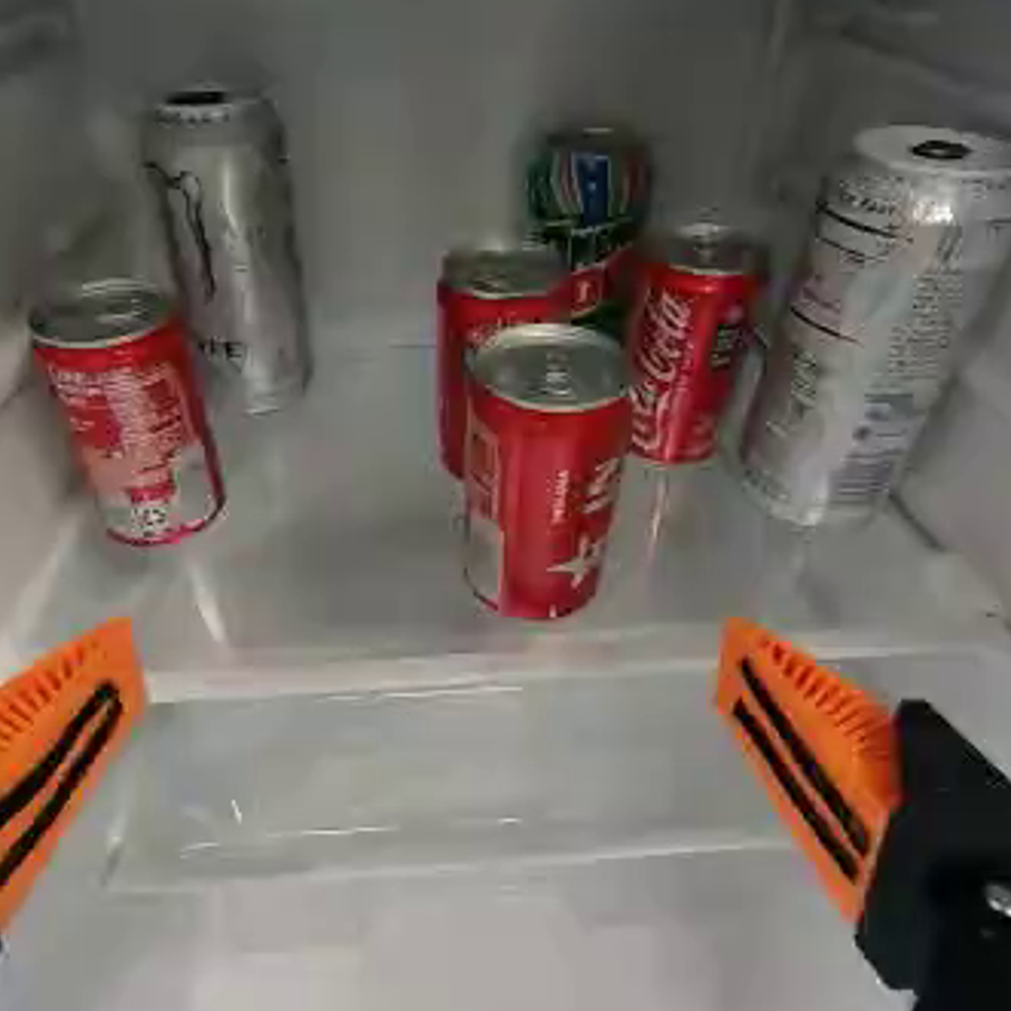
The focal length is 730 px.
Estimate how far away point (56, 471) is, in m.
0.333
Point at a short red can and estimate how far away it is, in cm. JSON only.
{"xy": [129, 438], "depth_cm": 28.4}
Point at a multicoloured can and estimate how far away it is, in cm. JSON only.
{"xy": [591, 190], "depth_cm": 37.8}
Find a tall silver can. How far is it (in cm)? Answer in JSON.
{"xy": [233, 261], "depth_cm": 34.3}
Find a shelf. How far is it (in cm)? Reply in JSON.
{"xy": [343, 566], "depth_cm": 32.7}
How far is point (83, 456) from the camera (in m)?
0.292
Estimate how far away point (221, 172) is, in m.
0.317
